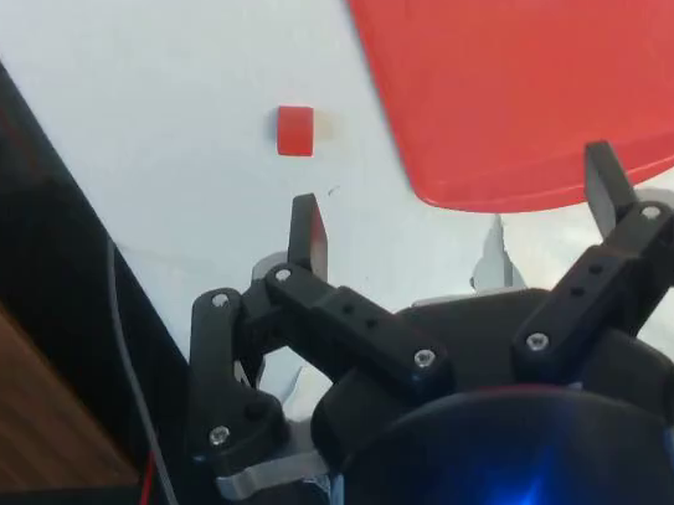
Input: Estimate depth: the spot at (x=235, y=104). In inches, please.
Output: Approx. 24.5 in.
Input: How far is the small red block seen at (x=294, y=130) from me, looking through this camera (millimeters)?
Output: Approx. 607 mm.
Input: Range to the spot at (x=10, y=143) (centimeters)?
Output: Approx. 162.2 cm.
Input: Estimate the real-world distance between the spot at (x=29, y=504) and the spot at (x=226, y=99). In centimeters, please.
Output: Approx. 90.4 cm.
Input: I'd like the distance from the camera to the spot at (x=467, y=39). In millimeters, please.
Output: Approx. 572 mm.
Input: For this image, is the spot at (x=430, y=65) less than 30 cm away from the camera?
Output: No.
